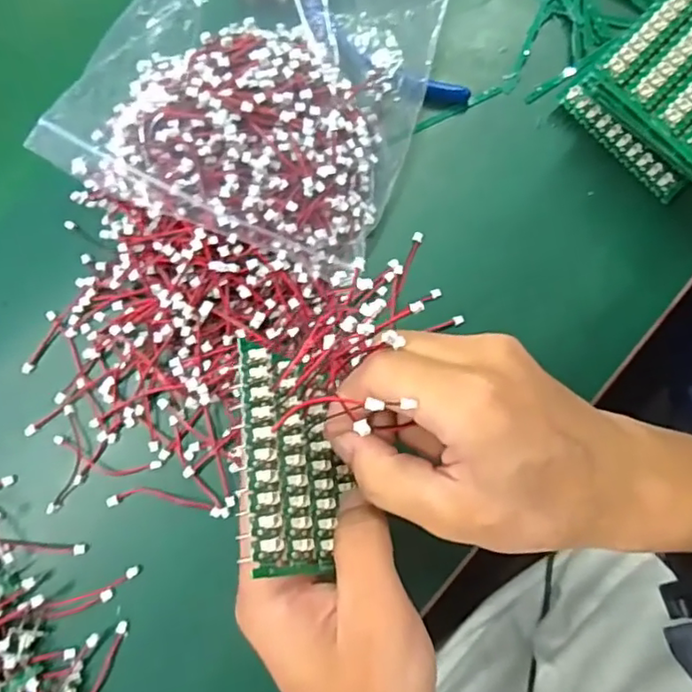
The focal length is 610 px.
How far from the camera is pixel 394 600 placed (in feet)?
0.713

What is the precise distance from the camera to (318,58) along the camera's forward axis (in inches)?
11.67

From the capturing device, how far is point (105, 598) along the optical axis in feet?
1.013

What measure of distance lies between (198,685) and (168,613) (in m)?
0.036

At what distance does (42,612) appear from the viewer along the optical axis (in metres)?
0.311

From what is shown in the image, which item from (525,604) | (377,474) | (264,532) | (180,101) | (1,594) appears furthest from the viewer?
(525,604)

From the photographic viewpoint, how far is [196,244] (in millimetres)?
286

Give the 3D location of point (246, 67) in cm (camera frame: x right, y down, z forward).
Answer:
(-4.5, -13.0, 28.0)

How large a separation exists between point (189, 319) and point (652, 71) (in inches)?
10.04

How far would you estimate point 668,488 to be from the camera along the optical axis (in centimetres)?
22.3

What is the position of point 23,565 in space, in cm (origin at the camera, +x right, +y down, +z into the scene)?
(-15.5, 10.6, 31.3)

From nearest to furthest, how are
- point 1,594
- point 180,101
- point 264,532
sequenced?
point 264,532 → point 180,101 → point 1,594

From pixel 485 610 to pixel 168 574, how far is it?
0.218 metres

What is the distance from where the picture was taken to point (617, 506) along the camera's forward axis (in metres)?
0.212

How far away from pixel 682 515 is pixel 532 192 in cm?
18.2

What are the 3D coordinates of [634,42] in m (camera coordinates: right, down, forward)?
(0.140, -0.147, 0.276)

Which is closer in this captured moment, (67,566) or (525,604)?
(67,566)

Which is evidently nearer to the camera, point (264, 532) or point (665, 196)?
point (264, 532)

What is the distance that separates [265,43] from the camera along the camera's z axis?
11.16 inches

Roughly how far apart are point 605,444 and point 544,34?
24.3 cm

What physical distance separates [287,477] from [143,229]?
145 mm

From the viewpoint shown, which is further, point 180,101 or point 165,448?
point 165,448

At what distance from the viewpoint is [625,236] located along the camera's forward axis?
1.037 feet
